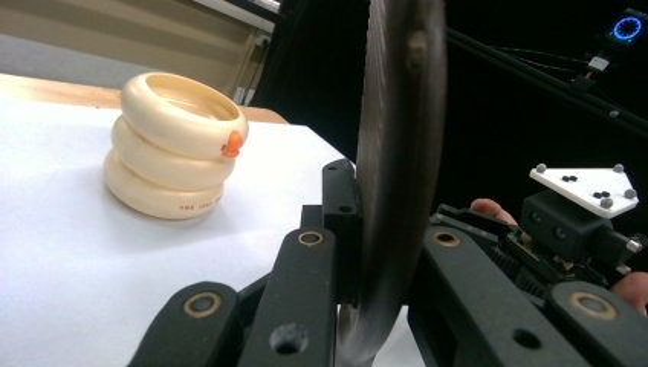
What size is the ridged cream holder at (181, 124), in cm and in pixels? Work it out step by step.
Physical span ≈ 12.6 cm
Edge pixels: (147, 212), (196, 82)
Apparent span = √((196 − 147)² + (212 − 82)²) = 139 px
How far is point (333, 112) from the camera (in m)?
1.477
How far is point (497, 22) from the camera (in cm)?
110.4
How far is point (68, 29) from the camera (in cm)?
125.1
